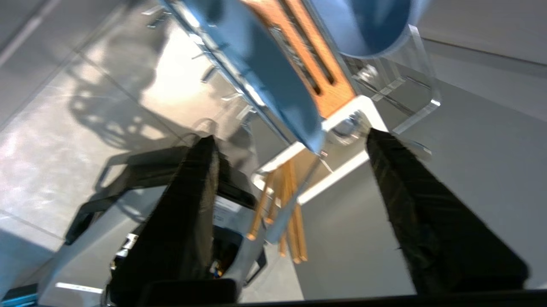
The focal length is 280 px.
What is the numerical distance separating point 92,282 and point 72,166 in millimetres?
374

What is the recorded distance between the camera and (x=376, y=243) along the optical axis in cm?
27.6

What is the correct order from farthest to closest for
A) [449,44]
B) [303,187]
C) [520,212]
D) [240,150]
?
[240,150] > [449,44] > [303,187] > [520,212]

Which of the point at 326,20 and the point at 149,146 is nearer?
the point at 326,20

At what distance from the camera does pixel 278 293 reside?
4.706ft

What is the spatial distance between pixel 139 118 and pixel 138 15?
0.955 ft

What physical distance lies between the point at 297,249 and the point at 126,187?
60.5cm

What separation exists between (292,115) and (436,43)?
0.38 meters

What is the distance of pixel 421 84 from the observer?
1.095 ft

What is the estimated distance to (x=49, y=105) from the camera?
790mm

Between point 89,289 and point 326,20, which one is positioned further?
point 89,289

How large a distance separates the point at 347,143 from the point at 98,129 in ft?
2.71

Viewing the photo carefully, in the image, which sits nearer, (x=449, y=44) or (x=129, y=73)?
(x=449, y=44)

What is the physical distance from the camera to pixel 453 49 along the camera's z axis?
0.41 meters

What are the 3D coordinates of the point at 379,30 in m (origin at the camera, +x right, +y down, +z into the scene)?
(0.090, -0.105, 0.232)

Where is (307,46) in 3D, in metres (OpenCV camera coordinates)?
(0.030, -0.096, 0.246)

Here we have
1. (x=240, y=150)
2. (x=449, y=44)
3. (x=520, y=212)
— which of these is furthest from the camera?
(x=240, y=150)

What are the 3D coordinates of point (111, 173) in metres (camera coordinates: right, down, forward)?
(-0.548, 0.063, 0.949)

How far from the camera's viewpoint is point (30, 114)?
0.80 meters

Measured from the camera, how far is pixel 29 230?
102.4 centimetres

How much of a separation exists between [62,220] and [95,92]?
55.0cm

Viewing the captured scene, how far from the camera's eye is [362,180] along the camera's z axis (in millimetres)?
337

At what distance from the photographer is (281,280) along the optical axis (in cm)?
138.6
